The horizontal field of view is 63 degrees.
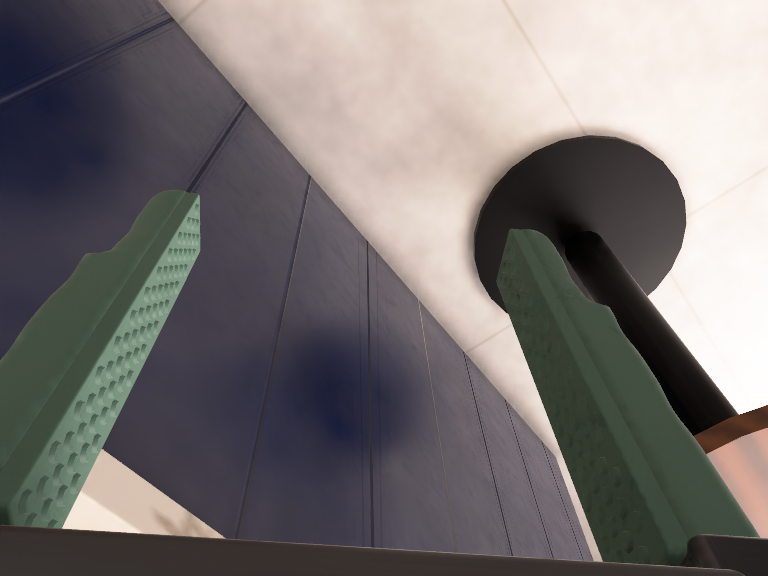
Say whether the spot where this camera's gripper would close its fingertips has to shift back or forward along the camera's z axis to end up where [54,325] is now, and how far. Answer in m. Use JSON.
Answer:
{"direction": "back", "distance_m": 0.065}

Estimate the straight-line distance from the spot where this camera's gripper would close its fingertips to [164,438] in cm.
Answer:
39.1

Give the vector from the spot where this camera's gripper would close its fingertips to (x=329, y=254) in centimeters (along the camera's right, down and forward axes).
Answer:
(-8.5, -4.4, 89.6)

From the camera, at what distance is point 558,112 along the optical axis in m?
1.187

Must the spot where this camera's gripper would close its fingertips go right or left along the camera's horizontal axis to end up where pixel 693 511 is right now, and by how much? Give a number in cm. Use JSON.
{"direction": "right", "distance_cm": 5.0}

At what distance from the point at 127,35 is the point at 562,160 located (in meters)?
0.788

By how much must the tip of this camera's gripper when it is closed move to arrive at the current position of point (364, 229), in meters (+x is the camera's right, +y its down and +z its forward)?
(-0.033, -0.108, 1.127)

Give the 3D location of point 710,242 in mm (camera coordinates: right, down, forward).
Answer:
(696, -97, 1335)

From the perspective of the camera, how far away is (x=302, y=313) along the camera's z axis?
841mm

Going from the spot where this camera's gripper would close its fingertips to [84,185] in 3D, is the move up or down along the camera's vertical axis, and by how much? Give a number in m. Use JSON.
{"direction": "up", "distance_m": 0.085}

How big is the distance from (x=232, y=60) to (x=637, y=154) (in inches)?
30.80

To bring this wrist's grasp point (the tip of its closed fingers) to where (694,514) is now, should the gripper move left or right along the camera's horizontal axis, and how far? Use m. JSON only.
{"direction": "right", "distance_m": 0.050}

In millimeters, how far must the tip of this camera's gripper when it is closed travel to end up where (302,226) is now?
877

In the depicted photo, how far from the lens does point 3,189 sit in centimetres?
50.4

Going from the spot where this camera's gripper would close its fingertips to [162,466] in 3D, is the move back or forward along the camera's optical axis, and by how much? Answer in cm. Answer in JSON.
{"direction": "forward", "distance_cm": 31.0}

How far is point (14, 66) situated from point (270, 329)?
0.373m

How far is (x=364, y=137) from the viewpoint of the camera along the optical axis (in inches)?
47.21

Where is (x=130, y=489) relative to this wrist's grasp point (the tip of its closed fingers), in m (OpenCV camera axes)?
(-0.145, 0.134, 0.209)

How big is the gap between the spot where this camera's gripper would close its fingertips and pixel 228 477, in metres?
0.424

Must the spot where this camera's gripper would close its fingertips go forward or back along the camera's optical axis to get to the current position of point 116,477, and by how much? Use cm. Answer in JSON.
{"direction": "forward", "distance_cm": 20.5}
